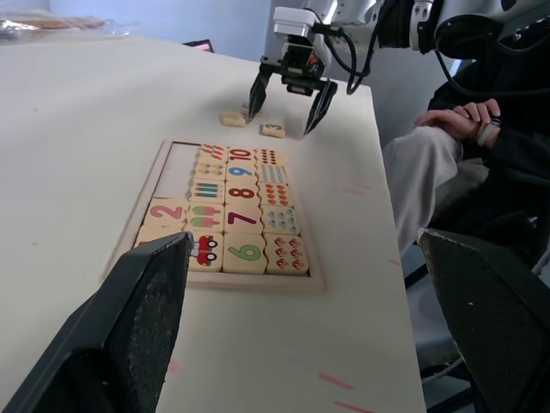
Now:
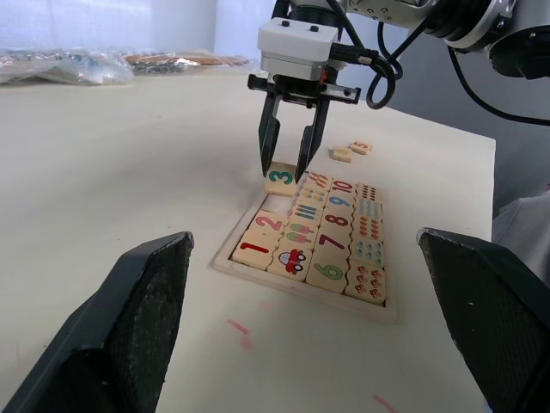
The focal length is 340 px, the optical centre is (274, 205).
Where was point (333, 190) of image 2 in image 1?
[231, 160]
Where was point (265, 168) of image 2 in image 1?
moved
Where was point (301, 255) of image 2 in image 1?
[211, 242]
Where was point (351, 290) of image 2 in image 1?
[272, 267]
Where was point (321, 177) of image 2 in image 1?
[216, 148]
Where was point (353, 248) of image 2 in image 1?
[265, 220]
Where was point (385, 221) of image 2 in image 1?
[290, 184]
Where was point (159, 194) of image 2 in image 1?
[13, 202]
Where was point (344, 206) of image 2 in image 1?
[246, 175]
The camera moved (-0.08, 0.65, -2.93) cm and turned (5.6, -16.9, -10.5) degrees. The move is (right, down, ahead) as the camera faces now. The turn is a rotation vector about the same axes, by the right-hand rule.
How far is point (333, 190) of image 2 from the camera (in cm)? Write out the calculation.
Match in image 1: (231, 160)
Lens distortion: small
With the camera's turn undone = (231, 160) rotated by (-5.6, 16.9, 10.5) degrees = (337, 195)
Disparity in y = 195 - 190 = 5 px, too small to triangulate
Depth by eye ≈ 35.4 cm
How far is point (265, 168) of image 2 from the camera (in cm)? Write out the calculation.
Match in image 1: it moved, so can't triangulate
Depth by eye ≈ 32.1 cm
